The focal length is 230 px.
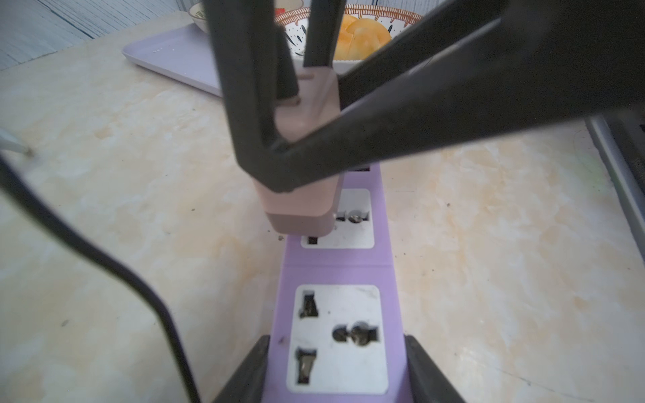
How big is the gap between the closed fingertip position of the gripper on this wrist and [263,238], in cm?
6.4

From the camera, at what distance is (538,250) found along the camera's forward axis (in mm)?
134

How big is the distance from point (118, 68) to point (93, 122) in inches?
4.63

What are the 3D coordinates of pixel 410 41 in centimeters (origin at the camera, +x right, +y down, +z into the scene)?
(2.7, -5.0, 7.3)

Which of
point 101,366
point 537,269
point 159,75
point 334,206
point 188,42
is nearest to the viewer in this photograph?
point 334,206

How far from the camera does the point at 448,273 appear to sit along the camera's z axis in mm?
125

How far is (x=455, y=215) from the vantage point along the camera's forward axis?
14.8cm

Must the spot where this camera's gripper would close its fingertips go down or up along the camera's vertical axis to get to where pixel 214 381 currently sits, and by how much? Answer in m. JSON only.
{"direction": "down", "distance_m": 0.018}

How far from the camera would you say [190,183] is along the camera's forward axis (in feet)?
0.534

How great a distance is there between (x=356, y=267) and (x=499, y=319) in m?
0.084

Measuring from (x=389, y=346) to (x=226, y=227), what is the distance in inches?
4.37

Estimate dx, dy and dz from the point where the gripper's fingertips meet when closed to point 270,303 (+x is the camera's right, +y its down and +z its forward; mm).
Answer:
(-28, -5, 18)

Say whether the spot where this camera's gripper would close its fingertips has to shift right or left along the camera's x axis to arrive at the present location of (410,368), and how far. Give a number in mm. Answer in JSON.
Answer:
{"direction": "right", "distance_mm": 28}

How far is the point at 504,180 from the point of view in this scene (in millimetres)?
169

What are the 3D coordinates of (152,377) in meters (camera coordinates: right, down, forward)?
(-0.074, 0.068, 0.095)

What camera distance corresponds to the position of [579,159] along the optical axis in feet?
0.603

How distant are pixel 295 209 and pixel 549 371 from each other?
13.0cm

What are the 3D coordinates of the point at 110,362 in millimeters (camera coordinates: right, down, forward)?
(-95, 64, 98)

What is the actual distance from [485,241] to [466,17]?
0.116 meters

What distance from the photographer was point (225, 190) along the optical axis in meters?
0.159

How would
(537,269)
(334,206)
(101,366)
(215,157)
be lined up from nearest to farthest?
(334,206), (101,366), (537,269), (215,157)

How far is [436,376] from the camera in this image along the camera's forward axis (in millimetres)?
68

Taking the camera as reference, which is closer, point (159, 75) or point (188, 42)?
point (159, 75)

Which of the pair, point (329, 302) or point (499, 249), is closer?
point (329, 302)

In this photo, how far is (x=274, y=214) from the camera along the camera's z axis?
0.077 metres

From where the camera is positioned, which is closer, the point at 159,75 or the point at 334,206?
the point at 334,206

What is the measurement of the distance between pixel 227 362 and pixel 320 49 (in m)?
0.124
